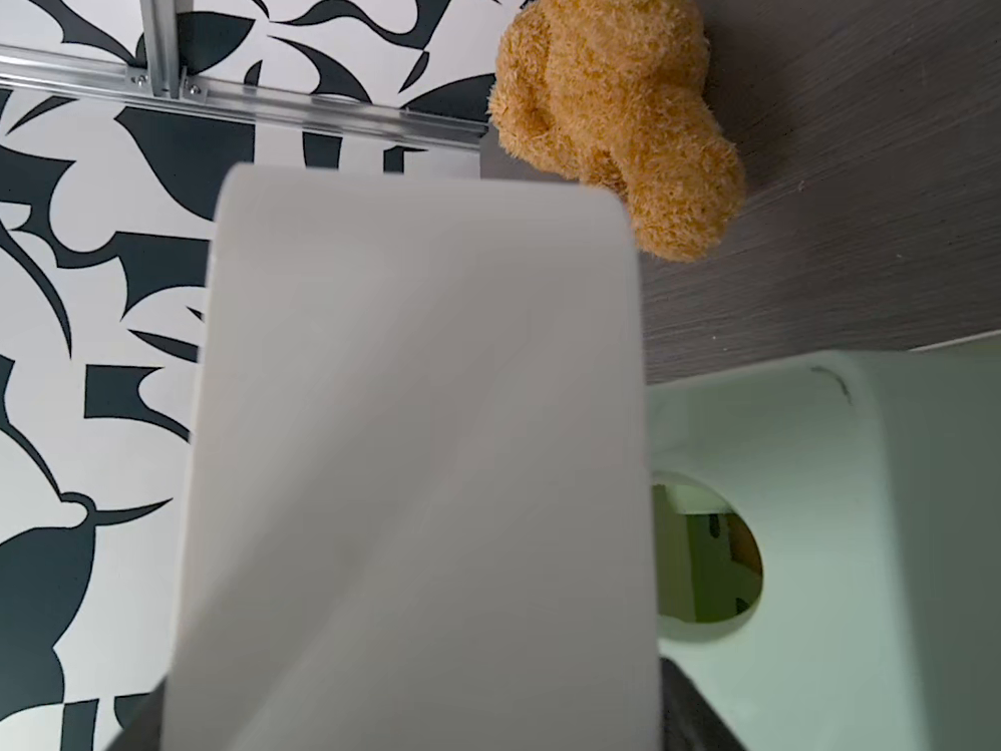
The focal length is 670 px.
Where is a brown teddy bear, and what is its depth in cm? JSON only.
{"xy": [599, 114], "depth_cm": 49.3}
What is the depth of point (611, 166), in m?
0.530
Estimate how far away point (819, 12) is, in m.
0.411
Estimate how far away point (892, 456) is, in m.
0.162
